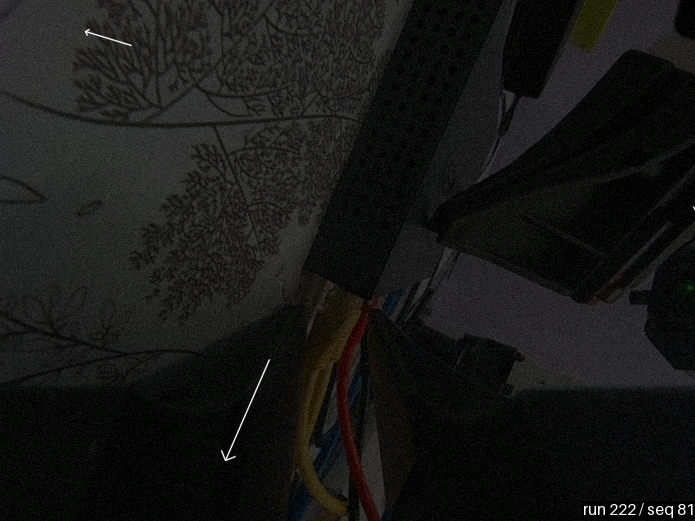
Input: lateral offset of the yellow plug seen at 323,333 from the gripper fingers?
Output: Left 0.004 meters
